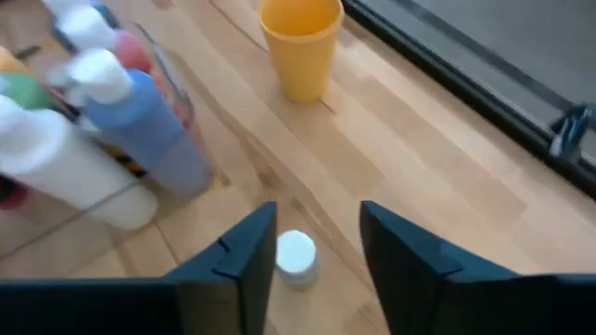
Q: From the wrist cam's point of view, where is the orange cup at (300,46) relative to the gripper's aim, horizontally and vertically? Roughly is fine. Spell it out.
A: Left eight millimetres and up sixty-two millimetres
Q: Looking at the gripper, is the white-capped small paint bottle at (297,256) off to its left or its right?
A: Left
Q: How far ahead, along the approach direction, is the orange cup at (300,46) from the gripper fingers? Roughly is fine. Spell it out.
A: One hundred ninety-nine millimetres
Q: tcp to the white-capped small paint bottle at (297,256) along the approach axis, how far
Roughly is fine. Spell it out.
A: Sixty-one millimetres
